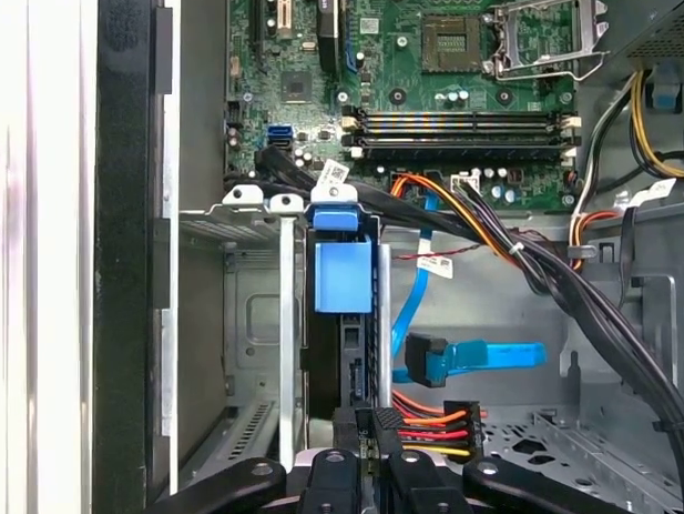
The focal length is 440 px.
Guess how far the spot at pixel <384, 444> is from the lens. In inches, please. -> Maybe 5.0 inches.
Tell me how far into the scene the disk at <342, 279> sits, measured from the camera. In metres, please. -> It's about 0.163 metres away.
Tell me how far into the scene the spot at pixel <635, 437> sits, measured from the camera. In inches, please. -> 9.9 inches or so.
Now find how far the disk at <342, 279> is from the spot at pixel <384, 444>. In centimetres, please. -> Around 5.9 centimetres, point to point.
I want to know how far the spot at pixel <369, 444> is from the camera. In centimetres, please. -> Close to 14.4 centimetres.
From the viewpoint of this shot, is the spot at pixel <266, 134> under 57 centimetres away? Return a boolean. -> true
